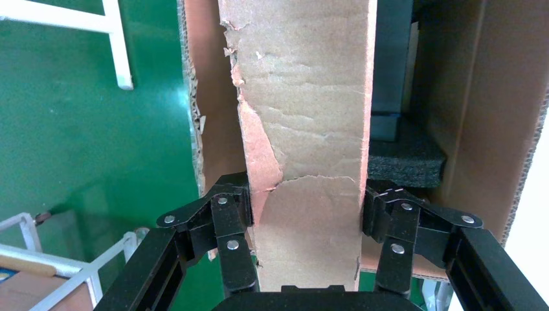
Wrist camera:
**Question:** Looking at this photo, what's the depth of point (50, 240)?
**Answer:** 194.0 cm

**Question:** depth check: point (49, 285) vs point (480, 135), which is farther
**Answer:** point (49, 285)

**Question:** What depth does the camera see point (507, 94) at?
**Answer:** 24.6 cm

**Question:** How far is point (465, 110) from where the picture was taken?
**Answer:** 33.0 cm

